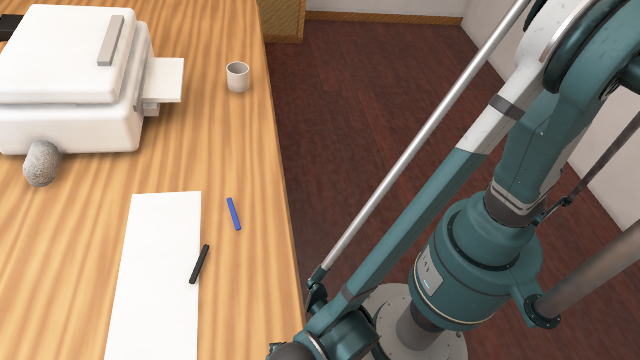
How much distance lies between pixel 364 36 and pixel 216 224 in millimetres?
2895

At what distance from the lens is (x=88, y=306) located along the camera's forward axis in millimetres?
1001

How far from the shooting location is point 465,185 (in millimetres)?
2504

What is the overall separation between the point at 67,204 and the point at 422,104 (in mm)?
2491

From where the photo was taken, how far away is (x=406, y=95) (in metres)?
3.073

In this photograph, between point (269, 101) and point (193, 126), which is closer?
point (193, 126)

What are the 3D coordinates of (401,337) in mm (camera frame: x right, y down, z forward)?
(334, 646, 1609)

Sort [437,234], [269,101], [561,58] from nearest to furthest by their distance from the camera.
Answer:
[561,58] → [437,234] → [269,101]

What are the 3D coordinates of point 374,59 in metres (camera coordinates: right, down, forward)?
(0.467, -1.033, 3.363)

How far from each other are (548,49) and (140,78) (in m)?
1.327

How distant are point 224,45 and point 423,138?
1.586m

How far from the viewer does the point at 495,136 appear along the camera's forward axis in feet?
1.679

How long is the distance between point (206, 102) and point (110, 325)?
2.984 ft

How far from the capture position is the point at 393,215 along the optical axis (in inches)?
89.32

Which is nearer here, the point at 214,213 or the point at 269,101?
the point at 214,213

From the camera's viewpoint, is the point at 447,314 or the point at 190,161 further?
the point at 190,161

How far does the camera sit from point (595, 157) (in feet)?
8.439

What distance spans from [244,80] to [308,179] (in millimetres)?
891

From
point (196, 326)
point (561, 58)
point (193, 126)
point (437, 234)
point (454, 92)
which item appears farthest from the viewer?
point (193, 126)

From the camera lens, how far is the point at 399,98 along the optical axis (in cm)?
303.5

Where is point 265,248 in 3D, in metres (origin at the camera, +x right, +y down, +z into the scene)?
(-0.163, 0.205, 1.176)

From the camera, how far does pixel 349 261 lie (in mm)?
2032

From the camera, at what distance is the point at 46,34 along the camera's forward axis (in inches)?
52.11
